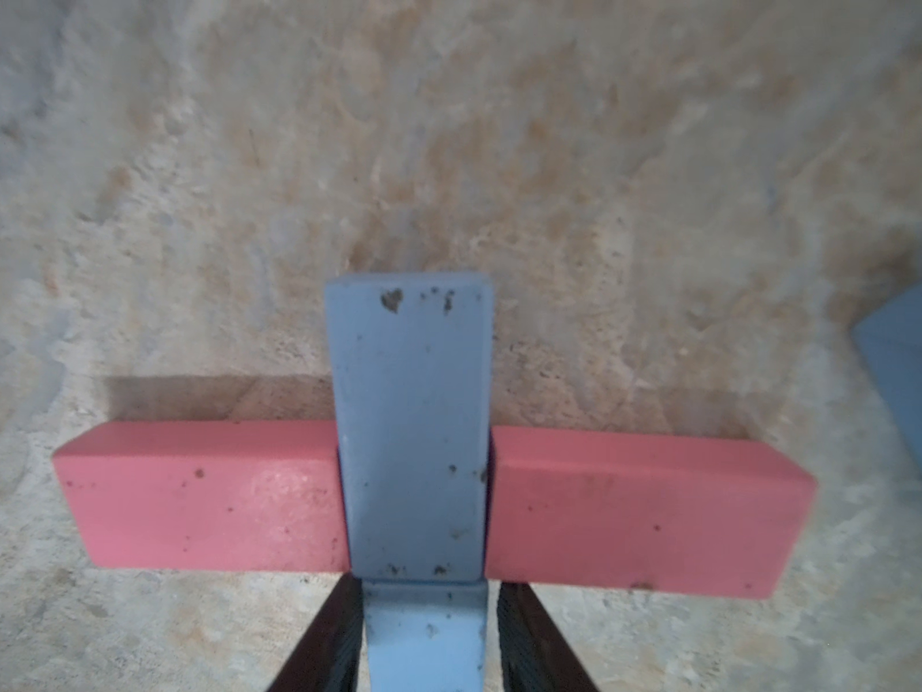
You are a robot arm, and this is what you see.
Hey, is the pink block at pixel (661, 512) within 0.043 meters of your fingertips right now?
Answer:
no
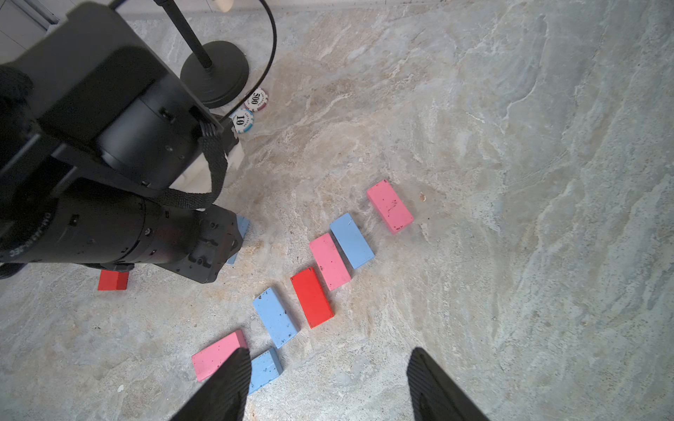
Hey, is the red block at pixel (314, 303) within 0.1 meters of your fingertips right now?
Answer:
no
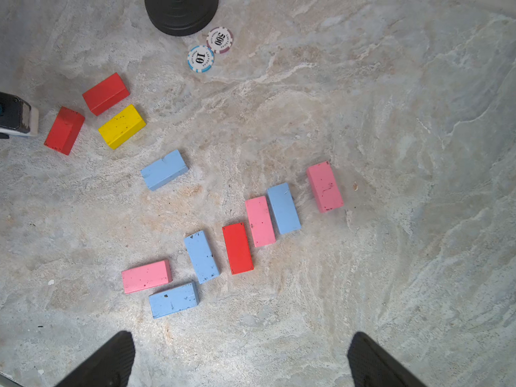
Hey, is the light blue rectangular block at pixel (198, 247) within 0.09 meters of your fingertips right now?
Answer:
no
